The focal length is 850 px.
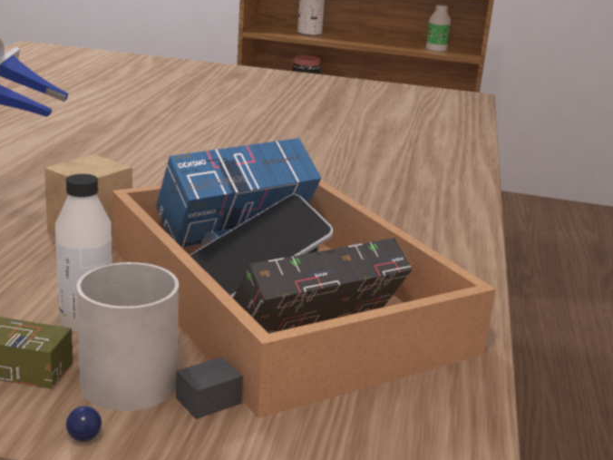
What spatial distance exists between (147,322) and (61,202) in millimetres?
382

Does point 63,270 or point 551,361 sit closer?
point 63,270

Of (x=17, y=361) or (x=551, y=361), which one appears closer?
(x=17, y=361)

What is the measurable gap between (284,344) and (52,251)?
1.354 ft

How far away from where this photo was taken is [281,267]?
81.2 cm

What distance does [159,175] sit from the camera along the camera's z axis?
4.200 feet

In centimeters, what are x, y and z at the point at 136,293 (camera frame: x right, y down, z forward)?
(-15.7, 5.9, 78.2)

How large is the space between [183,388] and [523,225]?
2.311m

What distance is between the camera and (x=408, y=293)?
0.942m

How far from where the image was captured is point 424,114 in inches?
67.74

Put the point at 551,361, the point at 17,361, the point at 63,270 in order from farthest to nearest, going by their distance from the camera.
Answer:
the point at 551,361 > the point at 63,270 > the point at 17,361

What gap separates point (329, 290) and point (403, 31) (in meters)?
1.607

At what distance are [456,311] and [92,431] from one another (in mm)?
356

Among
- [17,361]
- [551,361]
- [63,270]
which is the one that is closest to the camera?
[17,361]

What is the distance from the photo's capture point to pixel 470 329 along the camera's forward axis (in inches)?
33.11

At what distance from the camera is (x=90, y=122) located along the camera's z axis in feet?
4.944

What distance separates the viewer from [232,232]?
94.4cm

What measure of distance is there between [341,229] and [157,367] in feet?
1.235

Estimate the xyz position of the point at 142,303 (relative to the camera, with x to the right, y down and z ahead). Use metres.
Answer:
(-0.152, 0.068, 0.785)

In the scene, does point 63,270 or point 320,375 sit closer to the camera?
point 320,375

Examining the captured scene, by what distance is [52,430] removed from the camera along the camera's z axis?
0.701 meters

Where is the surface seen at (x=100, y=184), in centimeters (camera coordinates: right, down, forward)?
(-24.9, -5.5, 101.9)

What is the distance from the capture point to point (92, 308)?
700 mm
